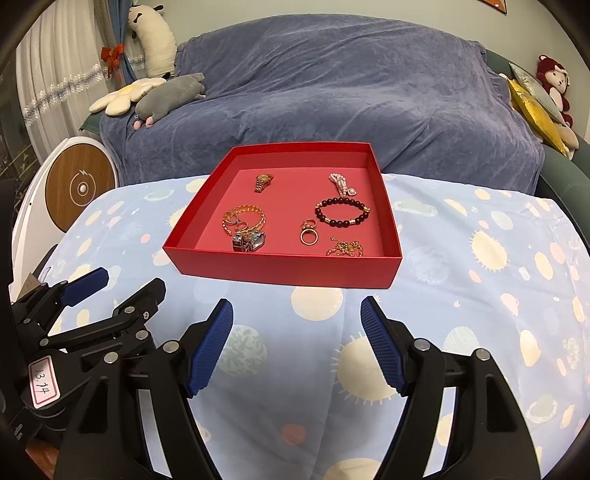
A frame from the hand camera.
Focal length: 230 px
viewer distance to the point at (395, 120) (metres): 0.656
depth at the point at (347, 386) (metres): 0.155
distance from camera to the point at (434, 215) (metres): 0.276
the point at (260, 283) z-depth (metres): 0.234
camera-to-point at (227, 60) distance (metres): 1.023
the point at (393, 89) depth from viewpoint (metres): 0.804
